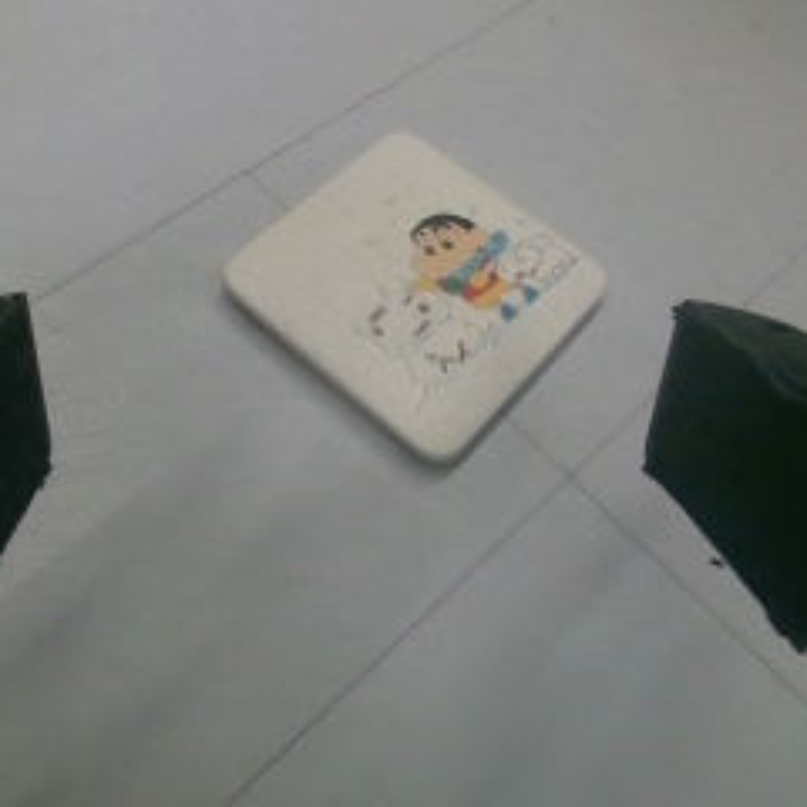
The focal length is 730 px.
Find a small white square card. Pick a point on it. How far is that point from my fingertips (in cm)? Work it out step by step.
Where the fingertips would meet: at (331, 372), depth ≈ 10.8 cm
Small white square card: at (415, 284), depth ≈ 14.1 cm
Forward = object depth − fingertip depth = 14.1 − 10.8 = 3.3 cm
Right of the fingertips ≈ 1.8 cm
Down from the fingertips ≈ -1.9 cm
Distance = √(forward² + right² + down²) = √(3.3² + 1.8² + (-1.9)²) = 4.2 cm
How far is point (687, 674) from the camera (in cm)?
11.7
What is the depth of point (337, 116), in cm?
16.8
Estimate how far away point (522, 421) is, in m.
0.136
